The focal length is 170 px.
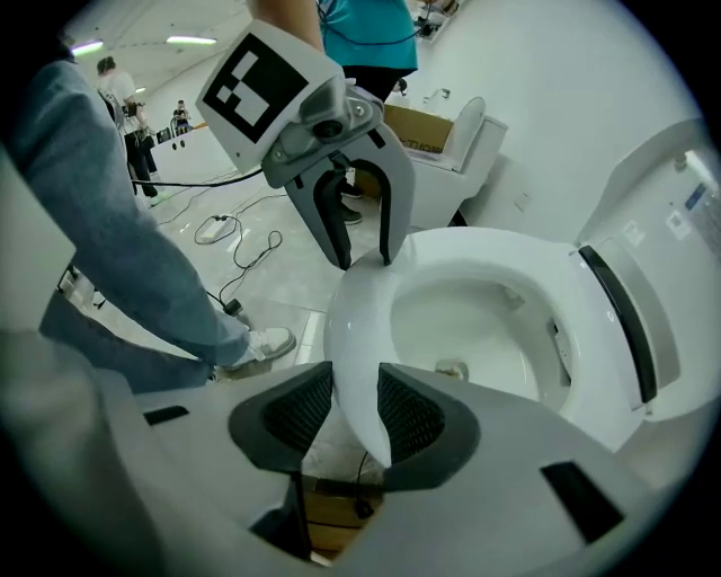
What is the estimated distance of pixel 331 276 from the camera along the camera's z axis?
74.6cm

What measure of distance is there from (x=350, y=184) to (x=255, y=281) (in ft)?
3.359

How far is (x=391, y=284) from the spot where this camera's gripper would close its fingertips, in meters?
0.081

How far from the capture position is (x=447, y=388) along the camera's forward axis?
0.067 meters

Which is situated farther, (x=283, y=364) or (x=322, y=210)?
(x=283, y=364)

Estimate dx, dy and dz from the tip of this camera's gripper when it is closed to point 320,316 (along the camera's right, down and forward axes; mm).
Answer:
(-133, 73, 524)

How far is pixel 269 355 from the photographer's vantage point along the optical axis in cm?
48.1

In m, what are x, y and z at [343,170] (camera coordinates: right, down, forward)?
(-0.012, -0.090, 0.123)

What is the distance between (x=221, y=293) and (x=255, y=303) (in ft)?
0.622

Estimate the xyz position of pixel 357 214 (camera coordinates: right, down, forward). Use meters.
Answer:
(0.000, -0.417, 1.007)

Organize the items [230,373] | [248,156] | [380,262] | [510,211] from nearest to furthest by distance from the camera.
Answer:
[248,156], [380,262], [230,373], [510,211]

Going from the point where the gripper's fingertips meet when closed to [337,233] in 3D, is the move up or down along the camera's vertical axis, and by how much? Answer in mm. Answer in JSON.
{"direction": "up", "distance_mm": 100}

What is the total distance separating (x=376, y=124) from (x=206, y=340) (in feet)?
1.572

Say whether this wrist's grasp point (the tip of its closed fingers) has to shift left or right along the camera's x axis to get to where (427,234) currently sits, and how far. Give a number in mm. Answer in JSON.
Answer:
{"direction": "right", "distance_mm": 90}

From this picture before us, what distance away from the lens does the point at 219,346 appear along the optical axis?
13.23 inches

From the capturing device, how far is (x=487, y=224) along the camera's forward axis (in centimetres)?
80.0

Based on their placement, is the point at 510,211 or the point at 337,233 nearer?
the point at 337,233

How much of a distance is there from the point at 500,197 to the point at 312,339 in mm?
1125

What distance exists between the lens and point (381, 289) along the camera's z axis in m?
0.152

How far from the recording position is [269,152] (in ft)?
0.357

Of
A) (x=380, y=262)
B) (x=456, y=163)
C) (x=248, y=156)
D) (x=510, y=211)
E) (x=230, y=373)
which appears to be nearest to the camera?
(x=248, y=156)

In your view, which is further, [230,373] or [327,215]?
[230,373]

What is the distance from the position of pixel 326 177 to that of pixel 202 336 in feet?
1.347

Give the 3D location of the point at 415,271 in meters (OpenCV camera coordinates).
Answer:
(0.059, -0.012, 0.170)

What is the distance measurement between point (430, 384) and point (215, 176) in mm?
2648

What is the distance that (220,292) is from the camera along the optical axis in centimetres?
64.3

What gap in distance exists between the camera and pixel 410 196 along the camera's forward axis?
12.1 centimetres
